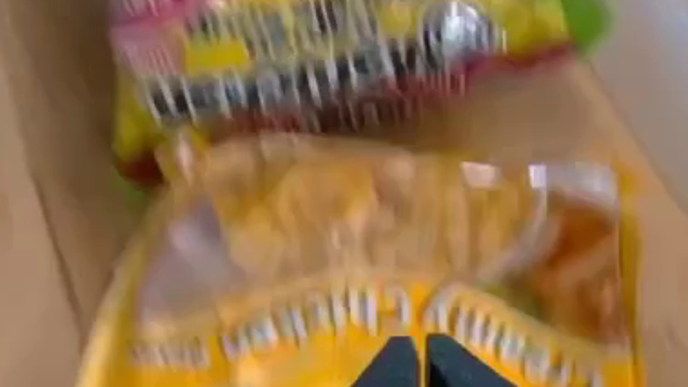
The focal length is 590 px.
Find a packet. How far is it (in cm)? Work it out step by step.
Location: (331, 244)
Edges: (103, 309), (631, 293)
Apparent size = √((631 - 103)² + (309 - 293)²) = 528 px
Real size ≈ 12.8 cm
Depth = focal length × real size / apparent size = 590 × 12.8 / 528 = 14.3 cm
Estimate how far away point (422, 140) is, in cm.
18.7
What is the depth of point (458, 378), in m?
0.084
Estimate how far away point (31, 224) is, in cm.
17.8
